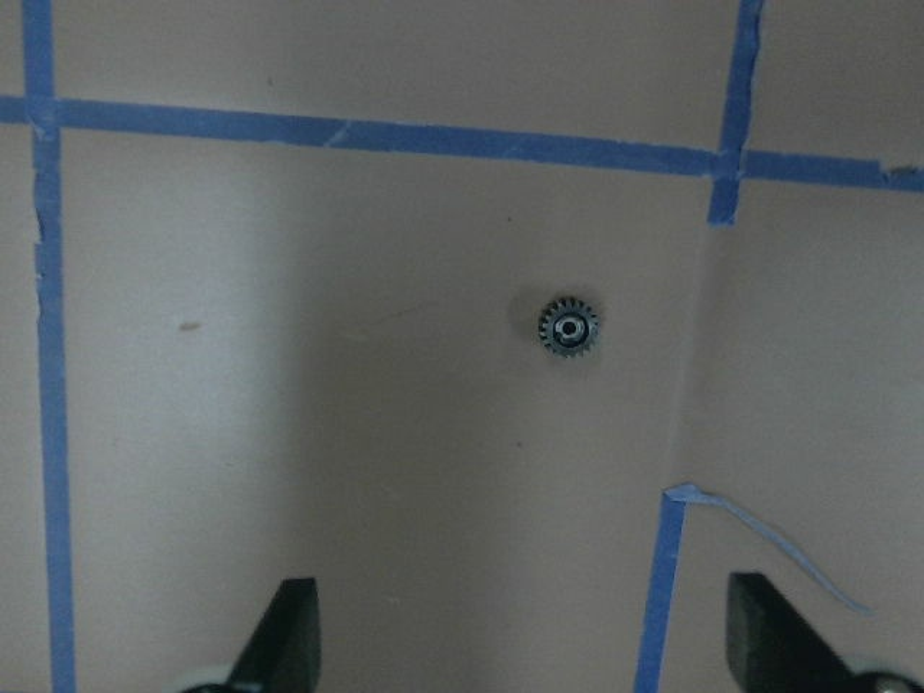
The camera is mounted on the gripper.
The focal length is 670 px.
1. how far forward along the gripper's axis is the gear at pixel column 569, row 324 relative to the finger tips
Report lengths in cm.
9.4
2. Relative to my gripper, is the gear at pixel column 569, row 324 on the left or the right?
right
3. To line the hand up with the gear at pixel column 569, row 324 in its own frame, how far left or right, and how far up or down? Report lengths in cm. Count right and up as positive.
2.5, 5.7
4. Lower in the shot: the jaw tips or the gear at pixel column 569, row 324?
the jaw tips
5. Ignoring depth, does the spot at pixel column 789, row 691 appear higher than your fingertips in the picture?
no
